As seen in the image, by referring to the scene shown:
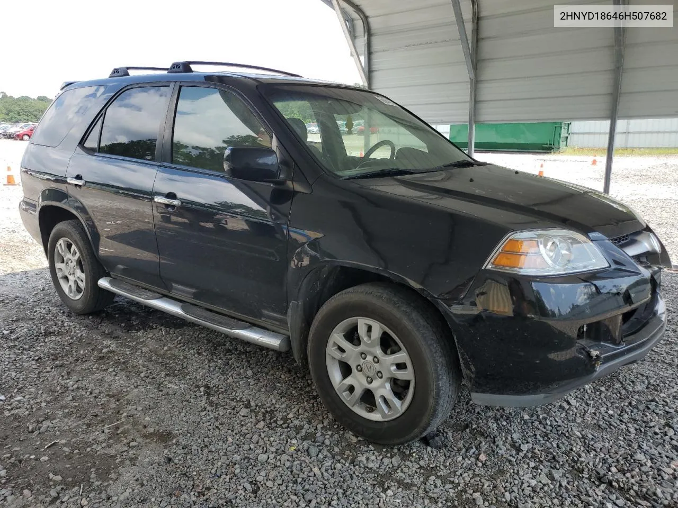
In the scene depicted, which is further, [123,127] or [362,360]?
[123,127]

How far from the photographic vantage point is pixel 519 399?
2291mm

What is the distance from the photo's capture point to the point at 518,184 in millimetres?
3033

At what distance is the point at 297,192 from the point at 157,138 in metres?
1.33

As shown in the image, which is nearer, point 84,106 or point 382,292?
point 382,292

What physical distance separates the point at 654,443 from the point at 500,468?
838 millimetres

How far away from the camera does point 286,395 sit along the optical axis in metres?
3.11

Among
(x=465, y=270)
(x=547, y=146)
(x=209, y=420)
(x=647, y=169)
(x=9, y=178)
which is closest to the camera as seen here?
(x=465, y=270)

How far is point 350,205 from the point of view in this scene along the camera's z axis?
8.46 ft

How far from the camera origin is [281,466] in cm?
247

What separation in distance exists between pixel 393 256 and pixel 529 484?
121 centimetres

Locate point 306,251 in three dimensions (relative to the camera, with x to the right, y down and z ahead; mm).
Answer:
(-171, -13, 2684)

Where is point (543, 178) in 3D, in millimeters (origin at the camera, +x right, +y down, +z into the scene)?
(1355, -500, 3385)

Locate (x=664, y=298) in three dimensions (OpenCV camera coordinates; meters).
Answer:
(2.93, 0.40, 4.60)

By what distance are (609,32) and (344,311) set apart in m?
6.56

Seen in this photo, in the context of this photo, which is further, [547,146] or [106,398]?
[547,146]

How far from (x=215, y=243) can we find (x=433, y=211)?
1379 mm

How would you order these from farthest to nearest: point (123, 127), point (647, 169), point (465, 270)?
point (647, 169)
point (123, 127)
point (465, 270)

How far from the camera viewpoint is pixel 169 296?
11.9 ft

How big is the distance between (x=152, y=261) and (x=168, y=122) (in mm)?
952

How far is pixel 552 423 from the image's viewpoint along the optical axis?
9.22ft

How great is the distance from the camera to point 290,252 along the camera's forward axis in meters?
2.76

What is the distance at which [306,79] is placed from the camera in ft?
12.3
